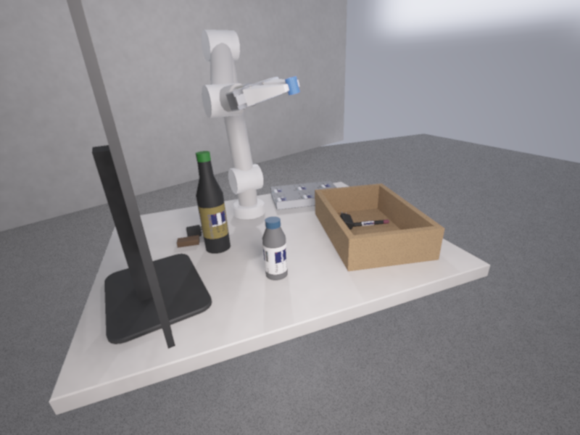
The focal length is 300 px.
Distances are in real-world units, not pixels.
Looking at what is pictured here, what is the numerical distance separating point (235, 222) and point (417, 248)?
0.486 m

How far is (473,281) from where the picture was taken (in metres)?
1.803

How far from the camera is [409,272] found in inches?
23.95

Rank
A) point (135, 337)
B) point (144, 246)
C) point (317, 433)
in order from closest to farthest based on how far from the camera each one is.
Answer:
1. point (144, 246)
2. point (135, 337)
3. point (317, 433)

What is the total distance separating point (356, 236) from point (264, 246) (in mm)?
182

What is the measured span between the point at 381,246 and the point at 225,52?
1.940 feet

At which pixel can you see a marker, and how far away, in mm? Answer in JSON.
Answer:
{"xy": [371, 222], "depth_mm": 793}

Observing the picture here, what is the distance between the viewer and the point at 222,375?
4.269 ft

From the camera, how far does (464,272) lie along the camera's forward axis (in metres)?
0.601

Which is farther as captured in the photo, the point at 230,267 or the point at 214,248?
the point at 214,248

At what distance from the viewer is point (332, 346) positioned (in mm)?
1414

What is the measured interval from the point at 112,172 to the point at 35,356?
155.0 centimetres

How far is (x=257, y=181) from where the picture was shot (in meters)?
0.849

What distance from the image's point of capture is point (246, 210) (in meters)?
0.858

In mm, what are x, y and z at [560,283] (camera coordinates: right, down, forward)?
(1558, 383, 1749)

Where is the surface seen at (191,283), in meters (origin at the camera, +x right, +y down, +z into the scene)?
(-0.193, 0.128, 0.592)

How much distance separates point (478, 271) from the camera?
2.019ft

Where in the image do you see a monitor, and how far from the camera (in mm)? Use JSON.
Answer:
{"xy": [171, 270], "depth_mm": 637}

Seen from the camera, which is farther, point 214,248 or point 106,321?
point 214,248

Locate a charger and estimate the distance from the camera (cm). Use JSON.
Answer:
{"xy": [193, 230], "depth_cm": 77.4}
